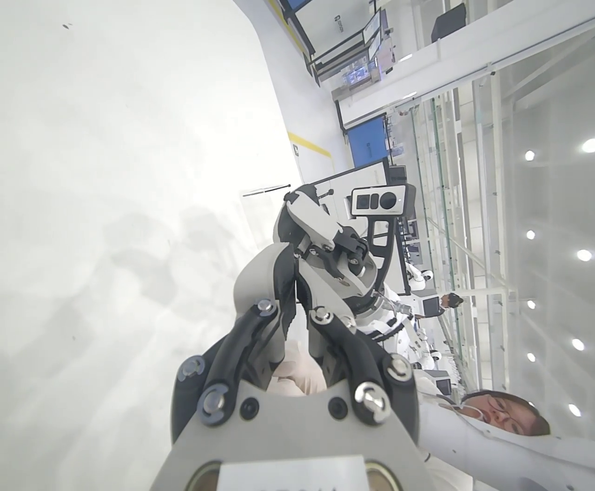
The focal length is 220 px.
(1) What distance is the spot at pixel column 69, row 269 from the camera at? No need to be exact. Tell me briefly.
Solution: I'd estimate 6 inches.
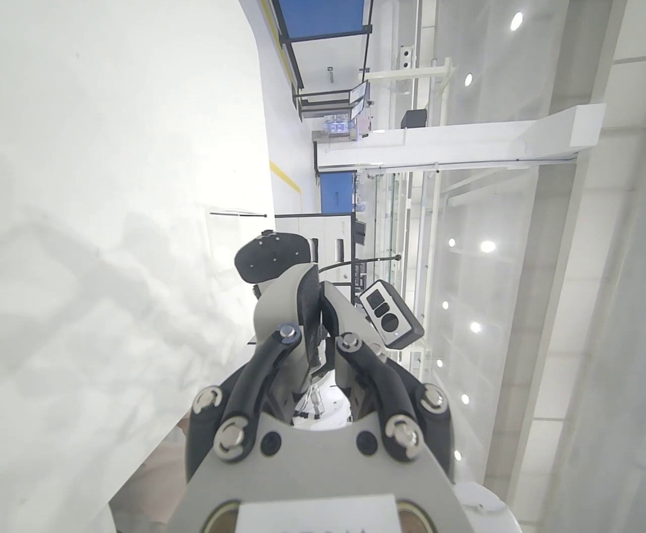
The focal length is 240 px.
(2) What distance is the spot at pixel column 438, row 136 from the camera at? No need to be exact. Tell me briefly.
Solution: I'd estimate 128 inches.
